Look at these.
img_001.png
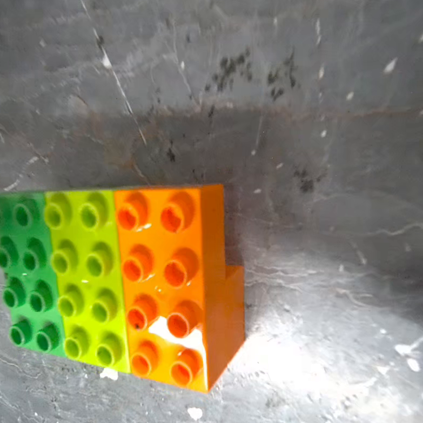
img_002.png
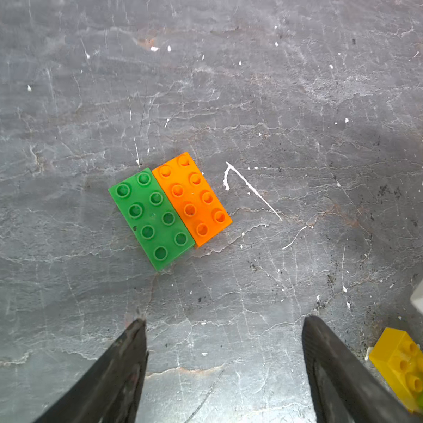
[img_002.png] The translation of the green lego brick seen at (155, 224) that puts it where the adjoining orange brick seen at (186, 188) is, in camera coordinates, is 1.9 centimetres right, 2.4 centimetres up and 1.3 centimetres forward.
